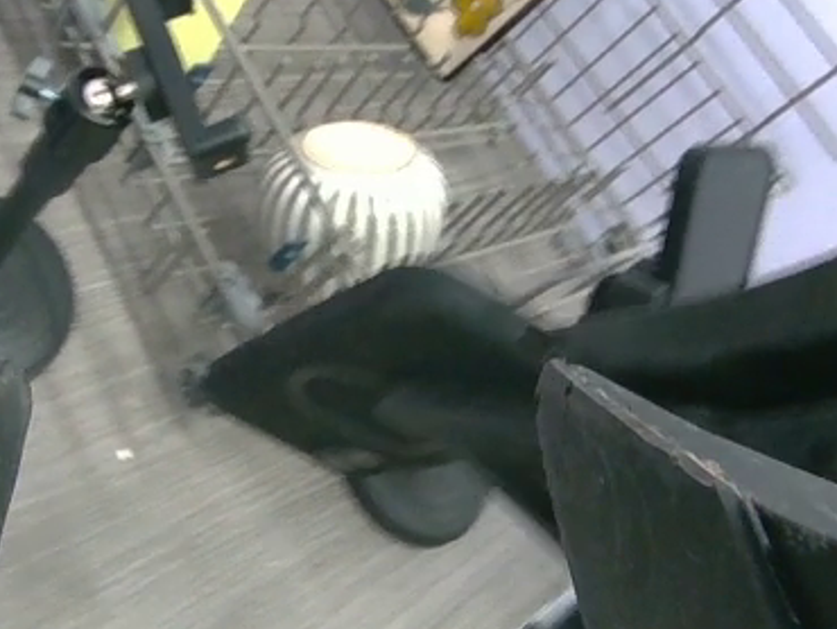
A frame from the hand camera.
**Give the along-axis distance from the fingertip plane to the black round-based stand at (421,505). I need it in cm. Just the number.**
14.4

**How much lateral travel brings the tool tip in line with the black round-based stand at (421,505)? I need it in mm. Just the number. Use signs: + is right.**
75

